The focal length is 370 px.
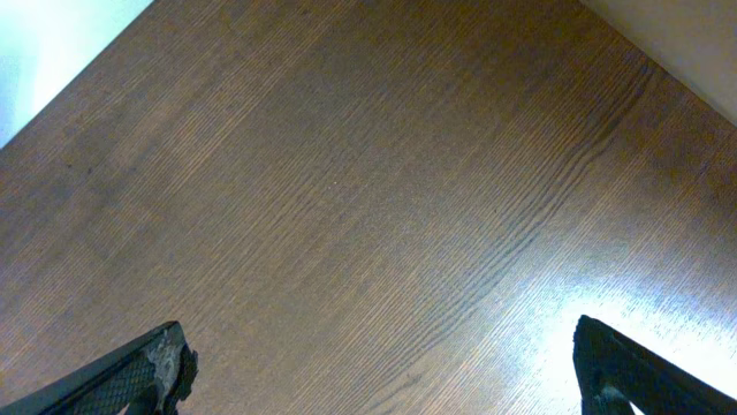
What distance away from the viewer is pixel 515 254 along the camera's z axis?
0.34 m

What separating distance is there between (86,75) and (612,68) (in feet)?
1.66

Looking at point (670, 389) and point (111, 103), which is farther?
point (111, 103)

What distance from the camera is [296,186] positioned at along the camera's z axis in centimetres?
34.2

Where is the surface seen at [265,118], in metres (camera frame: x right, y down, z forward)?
(-0.093, -0.082, 0.349)

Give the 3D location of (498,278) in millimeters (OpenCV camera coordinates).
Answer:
(119, 65, 334)

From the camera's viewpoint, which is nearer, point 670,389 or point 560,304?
point 670,389

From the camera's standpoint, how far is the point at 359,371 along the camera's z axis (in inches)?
12.71

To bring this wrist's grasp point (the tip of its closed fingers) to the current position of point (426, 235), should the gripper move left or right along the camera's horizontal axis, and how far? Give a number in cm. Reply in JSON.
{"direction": "right", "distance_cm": 5.6}

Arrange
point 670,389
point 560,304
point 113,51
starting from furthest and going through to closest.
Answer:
1. point 113,51
2. point 560,304
3. point 670,389

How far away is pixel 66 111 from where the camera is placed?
34.7cm

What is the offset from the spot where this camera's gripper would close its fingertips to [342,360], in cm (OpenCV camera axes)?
(-1.9, 9.9, 22.9)

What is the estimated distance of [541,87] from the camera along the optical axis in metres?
0.36

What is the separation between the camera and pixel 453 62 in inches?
14.11

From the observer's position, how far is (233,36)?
358 mm

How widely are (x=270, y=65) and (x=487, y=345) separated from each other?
0.33 m

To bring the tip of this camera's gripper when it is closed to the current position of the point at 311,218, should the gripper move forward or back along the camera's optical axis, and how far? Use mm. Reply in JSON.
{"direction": "forward", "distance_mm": 244}

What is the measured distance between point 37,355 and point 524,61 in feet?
1.69

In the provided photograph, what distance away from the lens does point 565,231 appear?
340 mm

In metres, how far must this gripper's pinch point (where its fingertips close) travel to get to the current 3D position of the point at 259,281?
0.26

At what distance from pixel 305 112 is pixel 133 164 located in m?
0.17

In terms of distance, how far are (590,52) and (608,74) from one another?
28 mm

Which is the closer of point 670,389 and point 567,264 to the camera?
point 670,389

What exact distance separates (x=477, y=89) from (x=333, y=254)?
206mm

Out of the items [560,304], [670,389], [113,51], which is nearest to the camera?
[670,389]

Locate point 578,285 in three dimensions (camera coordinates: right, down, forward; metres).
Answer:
(0.192, 0.071, 0.334)

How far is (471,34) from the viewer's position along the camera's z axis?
0.36 meters
